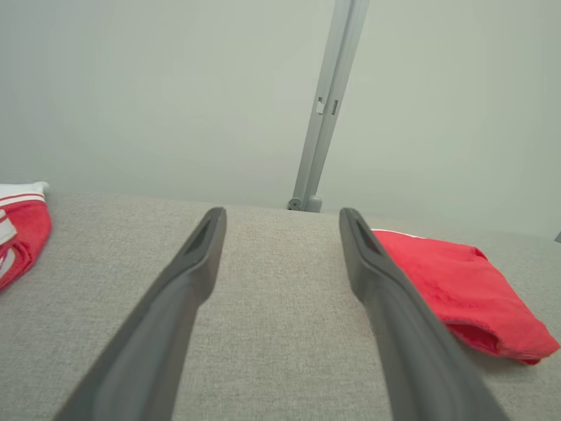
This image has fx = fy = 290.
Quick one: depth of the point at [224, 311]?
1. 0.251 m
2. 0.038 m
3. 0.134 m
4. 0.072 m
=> 1
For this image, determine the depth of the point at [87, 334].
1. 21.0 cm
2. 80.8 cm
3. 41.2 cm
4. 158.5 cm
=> 1
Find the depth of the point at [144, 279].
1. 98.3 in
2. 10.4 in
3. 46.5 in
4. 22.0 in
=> 2
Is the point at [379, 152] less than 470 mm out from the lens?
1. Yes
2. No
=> 2
